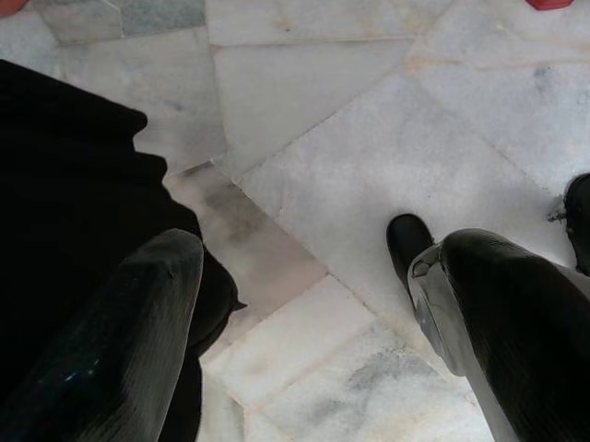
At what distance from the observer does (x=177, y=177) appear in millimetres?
697

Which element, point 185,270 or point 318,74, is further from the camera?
point 318,74

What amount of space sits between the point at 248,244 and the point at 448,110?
15.81 inches

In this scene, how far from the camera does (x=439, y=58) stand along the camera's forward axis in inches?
23.66

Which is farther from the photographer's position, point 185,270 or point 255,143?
point 255,143

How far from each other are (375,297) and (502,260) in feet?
1.883

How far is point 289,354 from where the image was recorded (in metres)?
0.667

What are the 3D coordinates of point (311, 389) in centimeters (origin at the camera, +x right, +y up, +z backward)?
(2.2, -29.5, -66.3)

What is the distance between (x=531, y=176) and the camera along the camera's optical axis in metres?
0.585

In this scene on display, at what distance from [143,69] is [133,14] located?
4.08 inches

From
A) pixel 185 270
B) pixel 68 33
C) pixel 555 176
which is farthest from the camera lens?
pixel 68 33

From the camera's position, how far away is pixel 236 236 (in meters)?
0.677

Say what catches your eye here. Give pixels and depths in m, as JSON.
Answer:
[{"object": "marble floor", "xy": [369, 138], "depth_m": 0.625}]

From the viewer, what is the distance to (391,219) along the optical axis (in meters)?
0.623

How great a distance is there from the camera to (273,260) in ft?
2.180

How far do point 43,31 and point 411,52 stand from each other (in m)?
0.711

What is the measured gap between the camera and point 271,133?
654mm

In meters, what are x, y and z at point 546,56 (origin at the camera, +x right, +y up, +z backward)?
(0.379, 0.252, -0.575)
